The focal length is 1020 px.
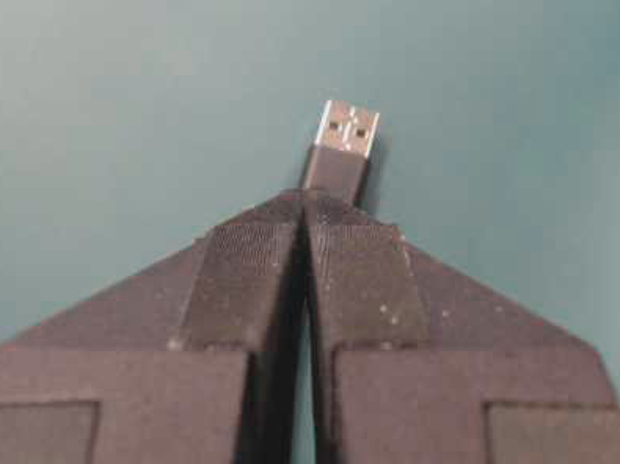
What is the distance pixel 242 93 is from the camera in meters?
0.231

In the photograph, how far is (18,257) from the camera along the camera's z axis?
0.681 feet

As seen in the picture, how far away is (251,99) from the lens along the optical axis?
0.231m

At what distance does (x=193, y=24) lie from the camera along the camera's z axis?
0.236 meters

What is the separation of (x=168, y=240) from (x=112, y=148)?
0.027 meters

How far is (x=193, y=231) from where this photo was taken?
0.701 feet

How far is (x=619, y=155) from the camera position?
0.230 metres

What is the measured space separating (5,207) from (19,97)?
28 mm

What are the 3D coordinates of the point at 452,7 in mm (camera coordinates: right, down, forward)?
(34, -53, 240)

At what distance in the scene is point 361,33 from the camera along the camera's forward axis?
23.9 centimetres

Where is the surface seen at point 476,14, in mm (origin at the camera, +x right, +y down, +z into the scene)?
(39, -51, 240)

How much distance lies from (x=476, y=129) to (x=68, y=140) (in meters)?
0.091

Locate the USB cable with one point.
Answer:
(347, 138)

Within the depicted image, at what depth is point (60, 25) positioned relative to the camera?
234 mm

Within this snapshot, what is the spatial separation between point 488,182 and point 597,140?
0.090 feet
